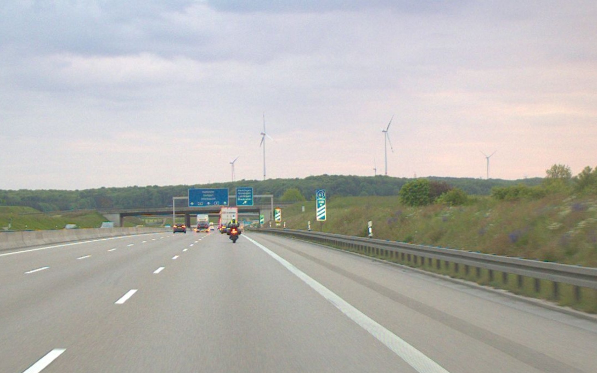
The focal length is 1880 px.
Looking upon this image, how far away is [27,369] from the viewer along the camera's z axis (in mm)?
18298

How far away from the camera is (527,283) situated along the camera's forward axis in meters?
37.5

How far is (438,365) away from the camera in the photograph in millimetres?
19180

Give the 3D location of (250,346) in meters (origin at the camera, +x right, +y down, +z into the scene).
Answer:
(-0.55, 1.83, 21.61)

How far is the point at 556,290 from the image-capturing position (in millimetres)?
34454

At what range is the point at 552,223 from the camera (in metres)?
52.8

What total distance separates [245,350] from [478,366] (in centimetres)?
314

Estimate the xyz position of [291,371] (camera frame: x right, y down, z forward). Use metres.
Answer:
(-0.07, 1.80, 18.38)

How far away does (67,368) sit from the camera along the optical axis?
18.4 meters

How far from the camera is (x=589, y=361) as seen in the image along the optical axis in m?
19.8

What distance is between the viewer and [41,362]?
19.3 meters

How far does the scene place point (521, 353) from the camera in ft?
68.7

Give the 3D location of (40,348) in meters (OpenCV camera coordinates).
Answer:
(-2.91, 1.82, 21.13)
